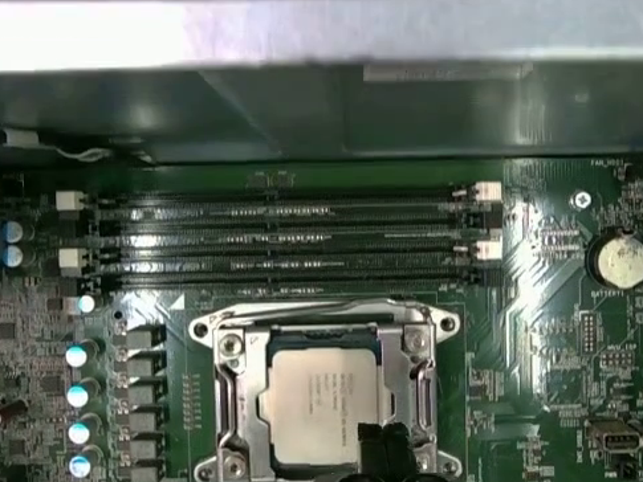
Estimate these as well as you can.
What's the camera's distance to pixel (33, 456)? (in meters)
0.209
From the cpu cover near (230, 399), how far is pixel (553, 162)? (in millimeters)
153
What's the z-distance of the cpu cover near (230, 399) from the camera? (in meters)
0.199
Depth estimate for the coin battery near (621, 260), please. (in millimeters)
190
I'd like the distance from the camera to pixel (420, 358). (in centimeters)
19.4
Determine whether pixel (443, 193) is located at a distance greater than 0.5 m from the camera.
no
